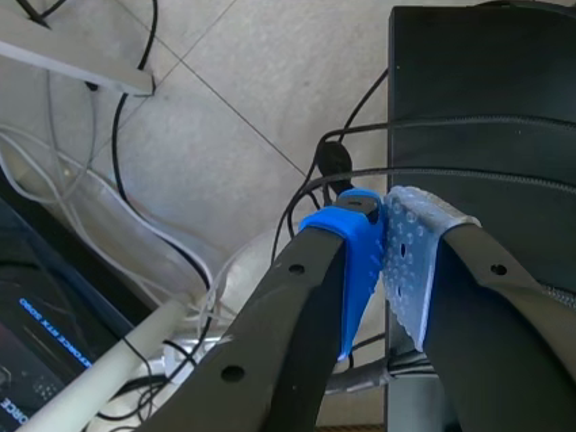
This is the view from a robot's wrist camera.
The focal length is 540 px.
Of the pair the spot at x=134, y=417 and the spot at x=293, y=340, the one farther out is the spot at x=134, y=417.
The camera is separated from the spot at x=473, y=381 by 91 millimeters.
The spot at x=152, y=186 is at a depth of 899 millimeters.
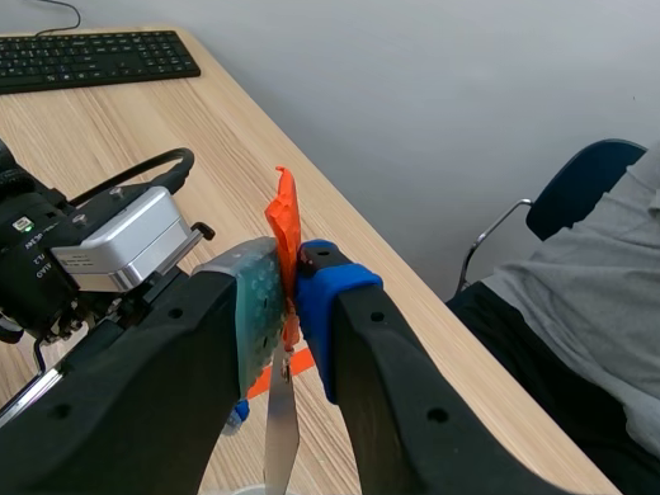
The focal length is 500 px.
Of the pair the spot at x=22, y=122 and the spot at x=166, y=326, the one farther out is the spot at x=22, y=122.
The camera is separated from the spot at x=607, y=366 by 671 millimeters.
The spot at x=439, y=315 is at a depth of 559 millimeters.
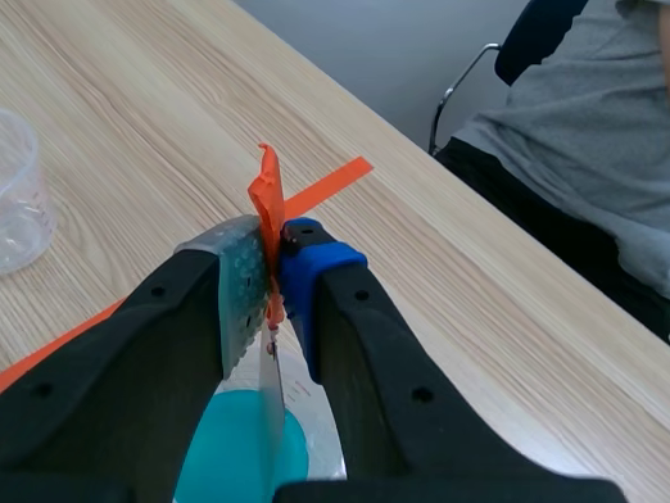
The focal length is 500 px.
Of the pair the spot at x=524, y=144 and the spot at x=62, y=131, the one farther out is the spot at x=524, y=144.
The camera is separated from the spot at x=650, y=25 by 560 millimeters.
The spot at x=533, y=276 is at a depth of 452 millimeters.
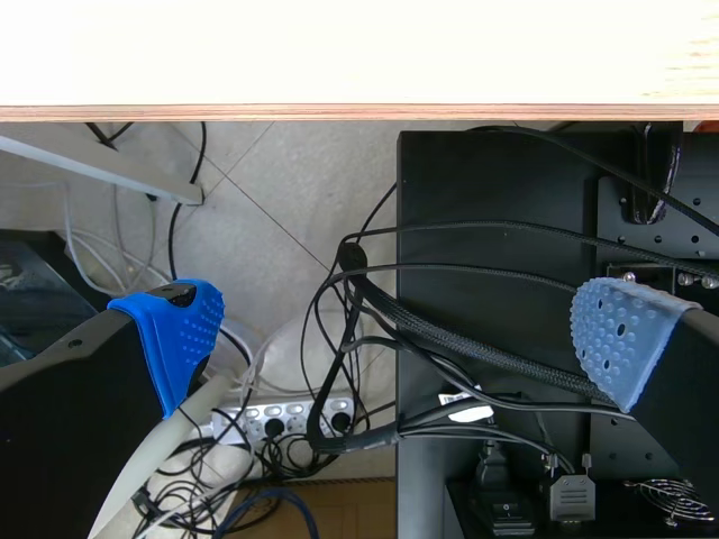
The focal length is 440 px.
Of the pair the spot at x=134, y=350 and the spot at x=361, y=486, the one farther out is the spot at x=361, y=486.
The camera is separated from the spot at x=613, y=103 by 129 millimeters.
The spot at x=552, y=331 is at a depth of 369 millimeters.
